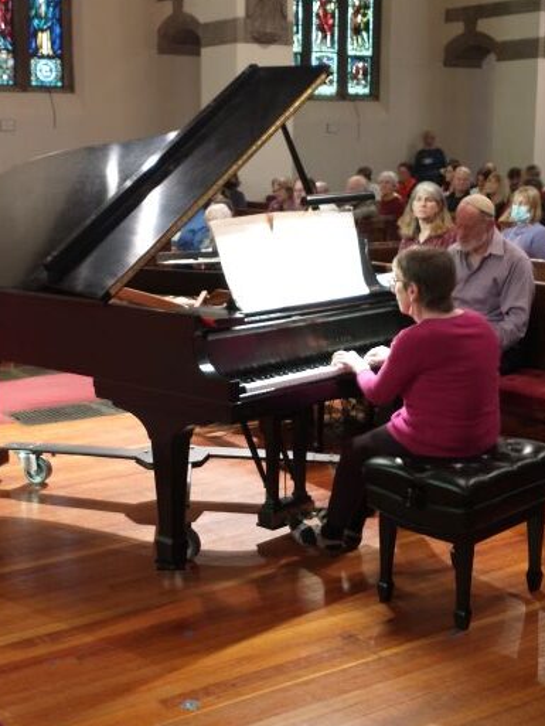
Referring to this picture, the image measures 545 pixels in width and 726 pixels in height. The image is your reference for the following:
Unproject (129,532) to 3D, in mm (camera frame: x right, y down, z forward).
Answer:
(-583, 692, 4396)

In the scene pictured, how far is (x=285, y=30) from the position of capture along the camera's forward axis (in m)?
12.6

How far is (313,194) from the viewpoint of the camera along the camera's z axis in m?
4.60

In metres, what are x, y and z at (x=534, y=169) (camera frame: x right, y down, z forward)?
(2.63, -1.95, 10.90)

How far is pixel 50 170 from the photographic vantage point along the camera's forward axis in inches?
182

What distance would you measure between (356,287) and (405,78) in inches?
476

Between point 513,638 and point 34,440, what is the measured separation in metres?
3.05

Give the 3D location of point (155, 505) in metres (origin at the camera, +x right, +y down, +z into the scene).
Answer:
(-0.51, 0.63, 4.73)

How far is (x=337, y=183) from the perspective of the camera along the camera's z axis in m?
15.4

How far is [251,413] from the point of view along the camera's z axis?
12.1 ft

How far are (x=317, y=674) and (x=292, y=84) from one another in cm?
224

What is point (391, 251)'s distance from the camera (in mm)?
7065

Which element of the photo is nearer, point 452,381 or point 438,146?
point 452,381

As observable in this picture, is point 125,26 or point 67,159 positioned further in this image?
point 125,26

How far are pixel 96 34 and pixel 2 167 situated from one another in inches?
82.4

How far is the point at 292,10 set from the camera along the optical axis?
12.6m

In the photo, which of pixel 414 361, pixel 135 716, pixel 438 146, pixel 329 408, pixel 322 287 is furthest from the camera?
pixel 438 146

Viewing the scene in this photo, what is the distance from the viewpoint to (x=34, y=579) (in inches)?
155

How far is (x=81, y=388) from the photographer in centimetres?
692

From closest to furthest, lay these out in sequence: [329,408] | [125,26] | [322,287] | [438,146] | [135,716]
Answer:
1. [135,716]
2. [322,287]
3. [329,408]
4. [125,26]
5. [438,146]

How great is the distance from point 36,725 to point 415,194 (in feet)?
13.1

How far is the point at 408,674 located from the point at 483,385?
3.13 feet

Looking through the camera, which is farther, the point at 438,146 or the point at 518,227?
the point at 438,146
